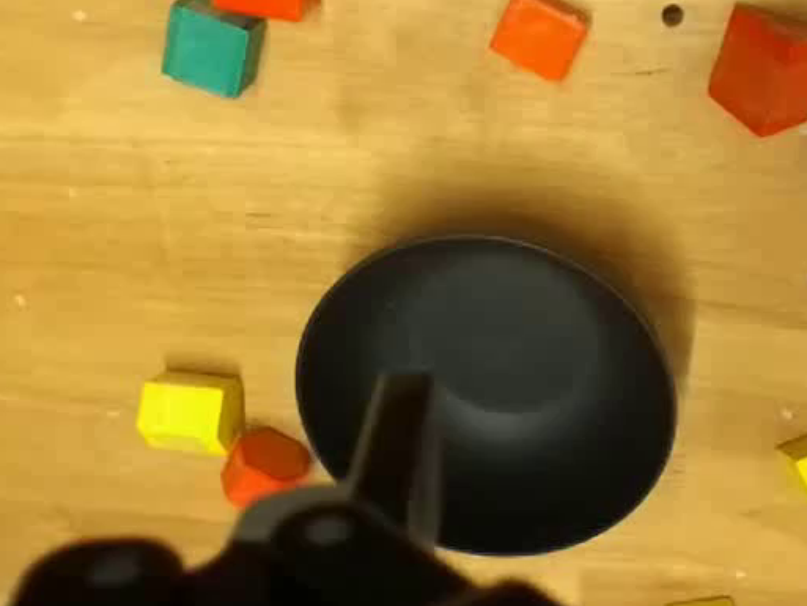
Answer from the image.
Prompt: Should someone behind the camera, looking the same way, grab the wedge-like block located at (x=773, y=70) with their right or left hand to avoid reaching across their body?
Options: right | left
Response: right

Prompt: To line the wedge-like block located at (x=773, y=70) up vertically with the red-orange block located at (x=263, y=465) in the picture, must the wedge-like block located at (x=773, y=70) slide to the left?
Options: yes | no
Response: yes

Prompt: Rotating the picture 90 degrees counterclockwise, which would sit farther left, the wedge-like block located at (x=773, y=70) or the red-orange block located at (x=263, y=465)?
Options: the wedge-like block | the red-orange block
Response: the wedge-like block

